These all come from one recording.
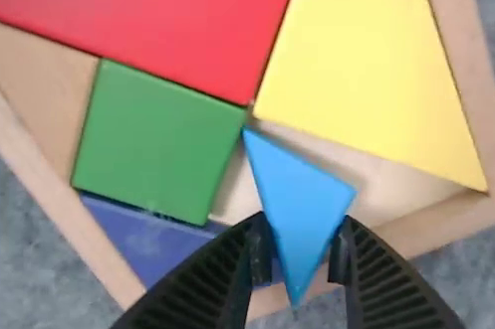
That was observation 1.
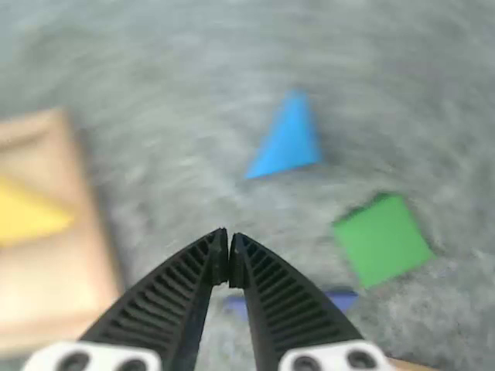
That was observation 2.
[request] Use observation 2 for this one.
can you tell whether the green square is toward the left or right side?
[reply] right
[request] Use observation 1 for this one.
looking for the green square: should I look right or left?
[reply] left
